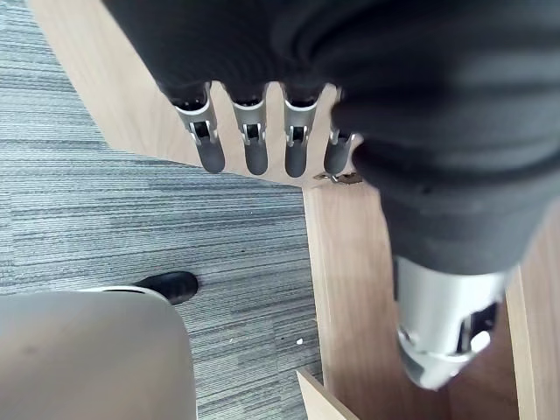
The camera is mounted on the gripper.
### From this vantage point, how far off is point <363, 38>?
4.3 cm

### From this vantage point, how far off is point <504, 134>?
3.7 cm

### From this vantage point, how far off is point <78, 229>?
51.2 cm

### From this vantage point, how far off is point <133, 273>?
53.7 cm

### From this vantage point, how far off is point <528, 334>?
27.5 cm

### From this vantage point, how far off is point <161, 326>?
19.0 cm

